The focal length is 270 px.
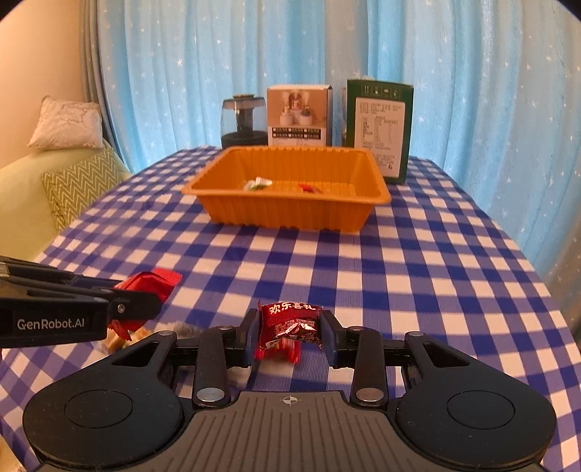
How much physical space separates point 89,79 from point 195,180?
1.546 meters

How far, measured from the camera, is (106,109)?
111.2 centimetres

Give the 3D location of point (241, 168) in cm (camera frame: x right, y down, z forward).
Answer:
(-9.4, -16.0, 50.5)

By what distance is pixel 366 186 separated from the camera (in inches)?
16.00

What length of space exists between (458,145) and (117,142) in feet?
5.305

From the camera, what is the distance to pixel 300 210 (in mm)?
348

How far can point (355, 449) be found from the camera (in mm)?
40

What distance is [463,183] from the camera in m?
0.729

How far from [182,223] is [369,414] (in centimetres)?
40.6

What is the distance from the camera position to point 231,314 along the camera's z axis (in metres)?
0.257

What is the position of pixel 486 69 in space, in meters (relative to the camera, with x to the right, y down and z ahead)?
(0.567, -0.525, 0.489)

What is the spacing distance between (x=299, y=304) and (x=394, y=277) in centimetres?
18.8

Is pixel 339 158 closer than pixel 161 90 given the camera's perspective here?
Yes

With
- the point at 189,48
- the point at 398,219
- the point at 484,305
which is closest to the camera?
the point at 484,305

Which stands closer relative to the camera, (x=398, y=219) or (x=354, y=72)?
(x=398, y=219)

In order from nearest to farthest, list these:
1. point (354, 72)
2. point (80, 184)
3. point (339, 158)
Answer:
point (339, 158) < point (354, 72) < point (80, 184)

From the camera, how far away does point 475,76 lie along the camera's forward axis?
53.6 cm

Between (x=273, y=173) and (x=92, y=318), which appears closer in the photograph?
(x=92, y=318)

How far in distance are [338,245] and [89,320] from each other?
0.297 m

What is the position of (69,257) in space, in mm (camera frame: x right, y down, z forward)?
(-358, 10, 335)

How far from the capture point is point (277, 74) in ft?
2.513

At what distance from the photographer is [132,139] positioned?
1.215m

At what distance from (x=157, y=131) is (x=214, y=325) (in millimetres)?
1250
